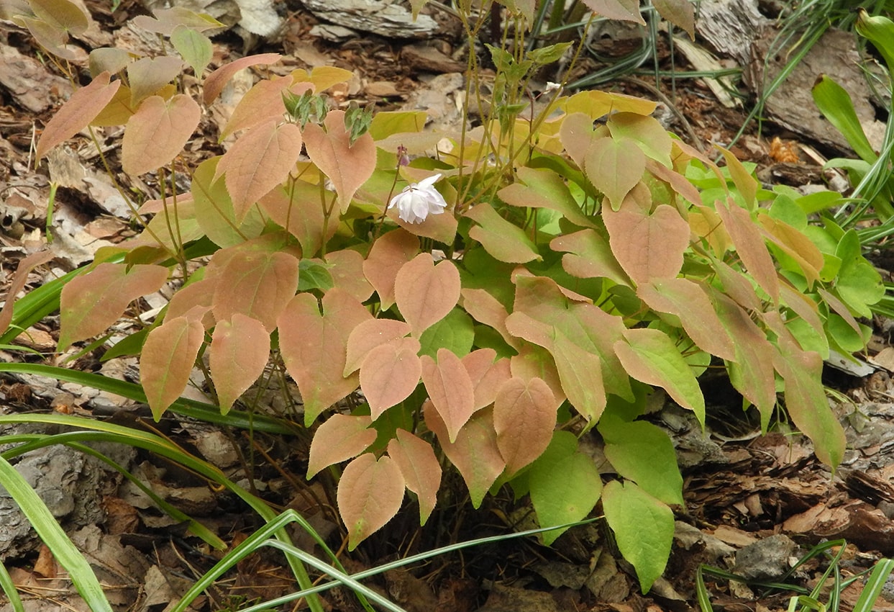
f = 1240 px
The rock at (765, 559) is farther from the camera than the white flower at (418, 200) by 15 cm.
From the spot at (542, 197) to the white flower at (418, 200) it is 11 cm.
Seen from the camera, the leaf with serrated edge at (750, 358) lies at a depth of 87 cm.
